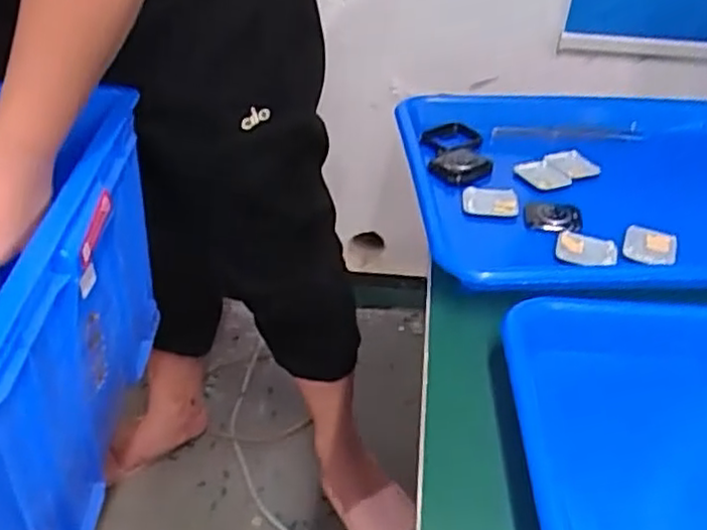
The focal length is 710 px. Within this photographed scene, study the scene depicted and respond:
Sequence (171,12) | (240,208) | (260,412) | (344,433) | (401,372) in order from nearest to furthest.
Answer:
(171,12) < (240,208) < (344,433) < (260,412) < (401,372)

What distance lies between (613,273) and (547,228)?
0.08 meters

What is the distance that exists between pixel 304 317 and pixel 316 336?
0.04 m

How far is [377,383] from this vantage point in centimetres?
142.9

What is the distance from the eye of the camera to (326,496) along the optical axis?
1087 mm

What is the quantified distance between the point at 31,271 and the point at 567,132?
1.421 feet

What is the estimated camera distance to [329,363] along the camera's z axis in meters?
0.99

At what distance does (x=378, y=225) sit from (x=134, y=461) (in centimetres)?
61.7

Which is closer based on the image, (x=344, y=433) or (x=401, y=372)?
(x=344, y=433)

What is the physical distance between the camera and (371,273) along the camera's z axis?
148.0cm

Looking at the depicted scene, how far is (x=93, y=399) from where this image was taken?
2.209 ft

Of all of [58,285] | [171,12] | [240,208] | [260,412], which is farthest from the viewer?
[260,412]

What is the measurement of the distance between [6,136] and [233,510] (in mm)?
754

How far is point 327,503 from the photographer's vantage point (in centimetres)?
110.8

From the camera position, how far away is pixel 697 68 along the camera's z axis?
1078 millimetres

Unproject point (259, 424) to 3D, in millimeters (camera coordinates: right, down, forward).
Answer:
(-166, 281, 1255)

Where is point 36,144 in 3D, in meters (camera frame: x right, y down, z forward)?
(-0.246, -0.093, 0.553)

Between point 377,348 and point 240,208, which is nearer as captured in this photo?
point 240,208

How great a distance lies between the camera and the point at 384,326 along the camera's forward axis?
1.44 meters

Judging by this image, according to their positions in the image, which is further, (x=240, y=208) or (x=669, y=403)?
(x=240, y=208)

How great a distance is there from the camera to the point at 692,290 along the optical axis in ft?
1.36

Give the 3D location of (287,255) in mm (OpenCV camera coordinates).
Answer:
(-77, -11, 828)

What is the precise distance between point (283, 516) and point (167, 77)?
708 mm
